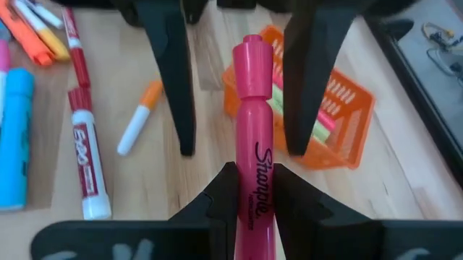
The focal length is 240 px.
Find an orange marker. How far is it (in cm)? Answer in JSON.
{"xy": [39, 53], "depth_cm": 21.7}
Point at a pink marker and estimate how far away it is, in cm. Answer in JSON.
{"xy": [253, 53], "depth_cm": 9.6}
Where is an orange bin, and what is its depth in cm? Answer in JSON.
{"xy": [348, 103], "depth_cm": 28.4}
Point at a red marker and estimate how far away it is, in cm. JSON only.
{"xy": [77, 56], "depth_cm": 23.3}
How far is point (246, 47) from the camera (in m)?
0.10
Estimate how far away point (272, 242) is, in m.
0.09
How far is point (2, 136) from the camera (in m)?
0.18
